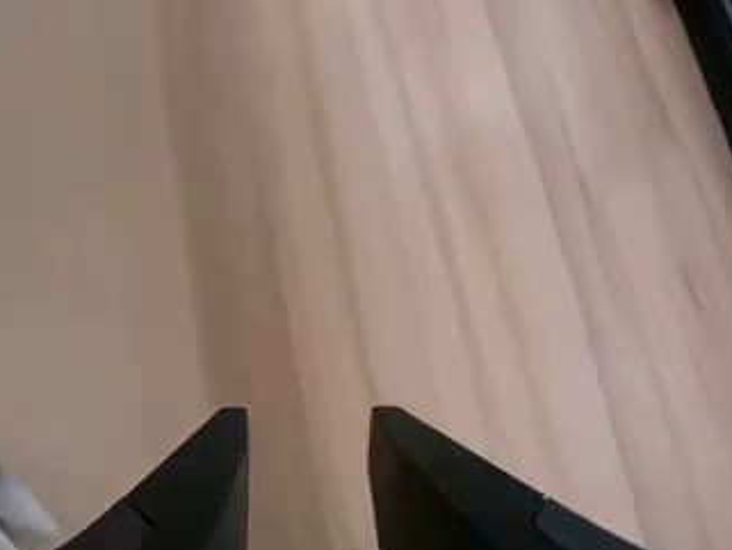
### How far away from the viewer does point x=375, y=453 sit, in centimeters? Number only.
10.2

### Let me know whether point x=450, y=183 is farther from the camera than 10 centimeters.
yes

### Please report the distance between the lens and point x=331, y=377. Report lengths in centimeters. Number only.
20.7

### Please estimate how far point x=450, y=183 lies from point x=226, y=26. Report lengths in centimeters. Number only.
9.1

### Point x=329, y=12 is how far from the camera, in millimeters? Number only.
261

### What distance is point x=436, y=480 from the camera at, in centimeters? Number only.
8.0

